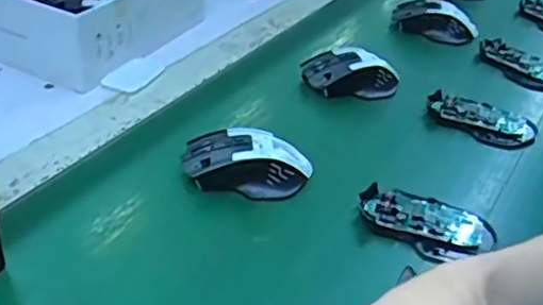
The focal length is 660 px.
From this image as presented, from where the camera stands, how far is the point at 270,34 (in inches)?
33.86

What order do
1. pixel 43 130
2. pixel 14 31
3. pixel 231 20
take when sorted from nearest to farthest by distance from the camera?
pixel 43 130 < pixel 14 31 < pixel 231 20

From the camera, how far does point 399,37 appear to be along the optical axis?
0.874 metres

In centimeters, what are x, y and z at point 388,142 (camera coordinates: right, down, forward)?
(12.0, -1.0, 67.7)

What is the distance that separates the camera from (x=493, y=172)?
0.643m

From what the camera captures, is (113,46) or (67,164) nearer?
(67,164)

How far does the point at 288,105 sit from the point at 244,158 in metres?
0.154

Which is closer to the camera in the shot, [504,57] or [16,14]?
[16,14]

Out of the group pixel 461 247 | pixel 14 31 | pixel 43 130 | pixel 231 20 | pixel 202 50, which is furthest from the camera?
pixel 231 20

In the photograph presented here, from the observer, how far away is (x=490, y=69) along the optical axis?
2.658 feet

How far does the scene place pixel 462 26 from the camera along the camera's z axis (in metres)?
0.874

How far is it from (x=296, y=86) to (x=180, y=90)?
128mm

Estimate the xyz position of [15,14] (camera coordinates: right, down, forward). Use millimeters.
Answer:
(-264, -143, 679)

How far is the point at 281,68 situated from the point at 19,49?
28.6 centimetres

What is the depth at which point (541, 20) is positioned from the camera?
93.1cm

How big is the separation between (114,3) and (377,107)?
30.3 centimetres

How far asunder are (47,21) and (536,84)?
0.555 m

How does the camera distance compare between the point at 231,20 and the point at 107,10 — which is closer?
the point at 107,10

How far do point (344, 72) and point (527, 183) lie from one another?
0.222 m

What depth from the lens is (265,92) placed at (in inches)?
28.35

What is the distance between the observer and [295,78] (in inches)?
28.99

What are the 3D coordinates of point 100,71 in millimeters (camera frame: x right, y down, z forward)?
(-181, -86, 696)

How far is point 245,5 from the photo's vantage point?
927 mm
